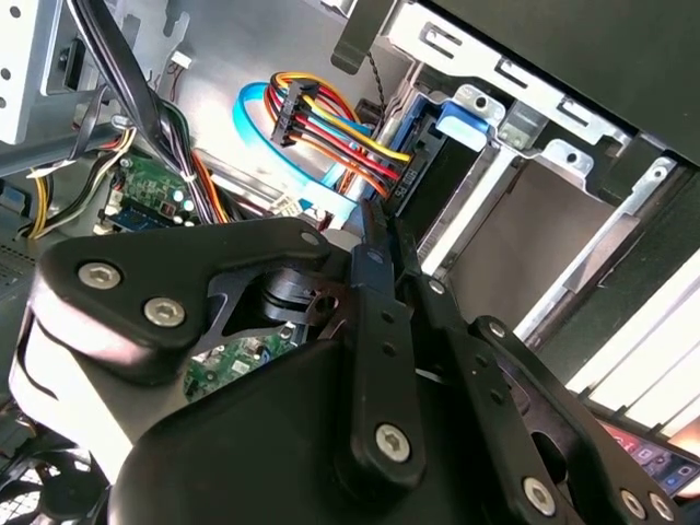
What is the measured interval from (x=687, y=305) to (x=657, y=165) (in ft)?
0.886

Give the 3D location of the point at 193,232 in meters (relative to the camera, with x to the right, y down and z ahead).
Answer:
(-0.033, -0.006, 0.092)

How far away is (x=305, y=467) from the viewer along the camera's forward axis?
0.207 ft

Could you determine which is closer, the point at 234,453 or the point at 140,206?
the point at 234,453

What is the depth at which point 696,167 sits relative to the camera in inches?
5.08

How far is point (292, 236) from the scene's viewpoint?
10.8 cm

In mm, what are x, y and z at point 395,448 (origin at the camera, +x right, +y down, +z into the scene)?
(7, 28, 64)

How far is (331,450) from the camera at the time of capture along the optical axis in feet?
0.220

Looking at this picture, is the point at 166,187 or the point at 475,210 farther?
the point at 166,187

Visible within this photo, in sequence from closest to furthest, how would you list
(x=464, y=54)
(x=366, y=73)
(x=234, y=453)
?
(x=234, y=453) → (x=464, y=54) → (x=366, y=73)

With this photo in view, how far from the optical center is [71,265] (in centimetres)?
7.1

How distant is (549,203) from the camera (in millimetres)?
222

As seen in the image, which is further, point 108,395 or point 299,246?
point 299,246

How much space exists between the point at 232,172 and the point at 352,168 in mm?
188

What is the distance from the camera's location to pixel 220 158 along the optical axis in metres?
0.315

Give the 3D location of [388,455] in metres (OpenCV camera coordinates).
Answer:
(0.006, 0.028, 0.062)

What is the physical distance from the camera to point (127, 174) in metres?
0.310

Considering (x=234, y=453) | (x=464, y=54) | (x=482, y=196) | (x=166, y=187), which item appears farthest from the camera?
(x=166, y=187)

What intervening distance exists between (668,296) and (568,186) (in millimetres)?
198

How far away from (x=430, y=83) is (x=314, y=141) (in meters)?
0.046

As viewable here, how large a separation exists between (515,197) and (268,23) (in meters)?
0.193

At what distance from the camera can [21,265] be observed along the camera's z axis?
0.297 m

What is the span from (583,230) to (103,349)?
176 mm
